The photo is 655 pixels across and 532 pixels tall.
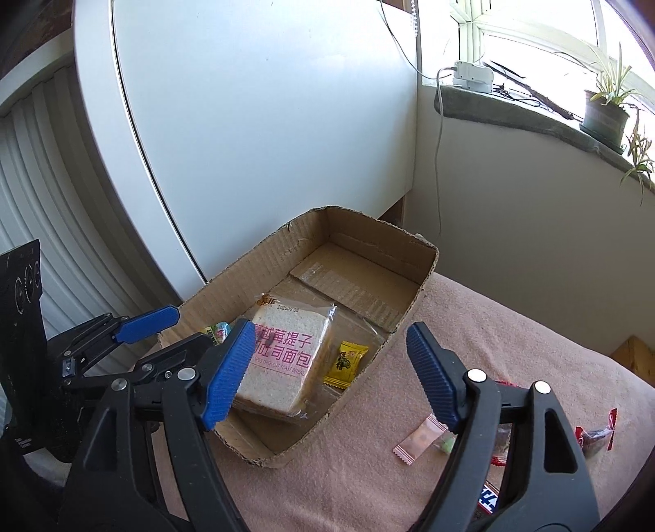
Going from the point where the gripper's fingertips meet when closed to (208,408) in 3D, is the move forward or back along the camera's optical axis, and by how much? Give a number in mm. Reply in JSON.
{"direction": "back", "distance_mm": 68}

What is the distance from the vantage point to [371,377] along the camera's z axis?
21.5cm

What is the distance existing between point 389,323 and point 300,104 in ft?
0.979

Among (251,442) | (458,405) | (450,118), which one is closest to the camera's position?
(458,405)

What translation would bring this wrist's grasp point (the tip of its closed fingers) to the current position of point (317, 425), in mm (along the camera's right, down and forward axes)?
(-9, 70, 5)

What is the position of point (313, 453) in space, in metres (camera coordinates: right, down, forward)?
(-0.013, 0.164, 0.165)

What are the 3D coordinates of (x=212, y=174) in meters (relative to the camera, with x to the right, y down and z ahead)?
(-0.129, -0.092, 0.249)

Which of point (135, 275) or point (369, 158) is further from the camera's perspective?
point (369, 158)

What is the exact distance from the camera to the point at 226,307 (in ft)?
0.846

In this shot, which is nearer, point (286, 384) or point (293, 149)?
point (286, 384)

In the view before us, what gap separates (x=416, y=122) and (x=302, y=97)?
1.341 feet

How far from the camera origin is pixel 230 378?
0.261 ft

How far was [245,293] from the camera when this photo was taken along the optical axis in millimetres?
273

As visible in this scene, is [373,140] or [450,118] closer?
[373,140]

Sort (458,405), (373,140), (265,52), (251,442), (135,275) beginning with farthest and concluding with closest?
(373,140)
(135,275)
(265,52)
(251,442)
(458,405)

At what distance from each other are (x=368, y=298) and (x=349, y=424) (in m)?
0.139

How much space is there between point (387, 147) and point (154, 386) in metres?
0.565

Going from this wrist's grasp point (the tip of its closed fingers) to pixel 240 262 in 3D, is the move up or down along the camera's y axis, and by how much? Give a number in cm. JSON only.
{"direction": "up", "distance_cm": 3.2}

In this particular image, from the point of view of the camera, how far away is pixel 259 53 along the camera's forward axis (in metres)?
0.212

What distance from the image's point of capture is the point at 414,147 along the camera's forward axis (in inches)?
24.09

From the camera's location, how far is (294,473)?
0.492ft

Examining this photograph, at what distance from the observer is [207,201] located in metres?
0.258

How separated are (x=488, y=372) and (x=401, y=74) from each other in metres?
0.573

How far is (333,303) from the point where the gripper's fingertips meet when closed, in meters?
0.148

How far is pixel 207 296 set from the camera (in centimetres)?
23.7

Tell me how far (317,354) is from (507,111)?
24.11 inches

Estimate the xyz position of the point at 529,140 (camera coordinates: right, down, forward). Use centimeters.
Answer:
(45.3, -26.7, 38.7)
